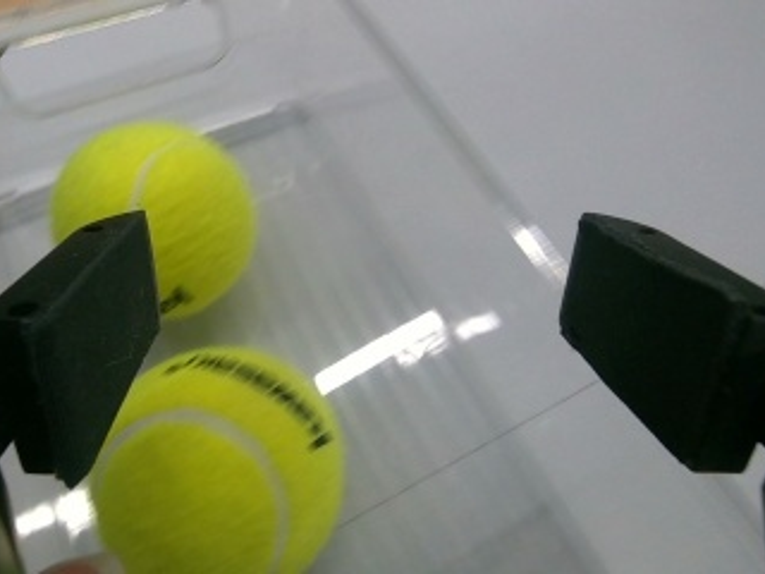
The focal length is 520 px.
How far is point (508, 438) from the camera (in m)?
0.186
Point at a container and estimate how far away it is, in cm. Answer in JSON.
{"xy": [512, 477], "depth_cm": 18.0}
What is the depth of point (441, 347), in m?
0.201
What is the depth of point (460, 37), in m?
0.288
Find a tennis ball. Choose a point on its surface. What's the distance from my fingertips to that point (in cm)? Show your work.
Where the fingertips would meet: at (350, 264), depth: about 10.8 cm
Tennis ball: at (154, 168), depth: about 15.4 cm
Ahead = object depth - fingertip depth = 15.4 - 10.8 = 4.6 cm
Right of the fingertips: about -5.6 cm
Down from the fingertips: about -3.1 cm
Straight-line distance = sqrt(ahead^2 + right^2 + down^2) = sqrt(4.6^2 + (-5.6)^2 + (-3.1)^2) = 7.9 cm
